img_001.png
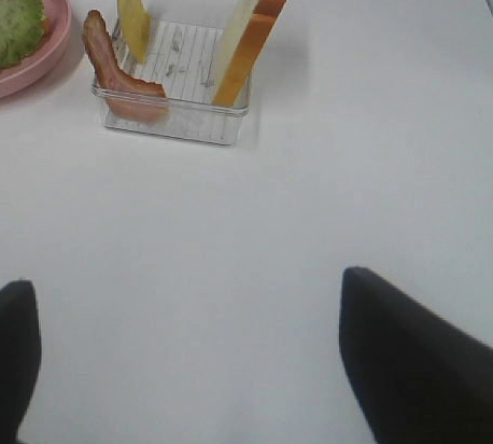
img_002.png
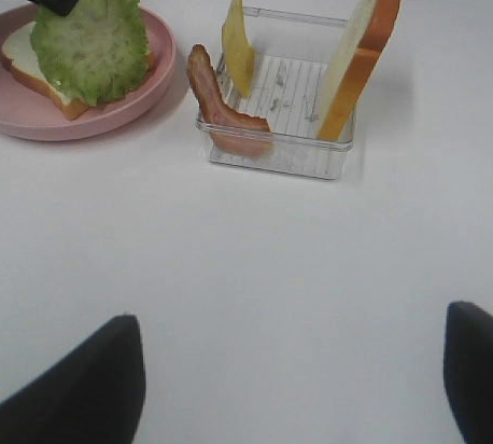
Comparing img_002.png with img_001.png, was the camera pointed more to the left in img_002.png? Yes.
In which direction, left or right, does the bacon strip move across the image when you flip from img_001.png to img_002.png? Right.
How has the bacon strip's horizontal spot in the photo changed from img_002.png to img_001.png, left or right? Left.
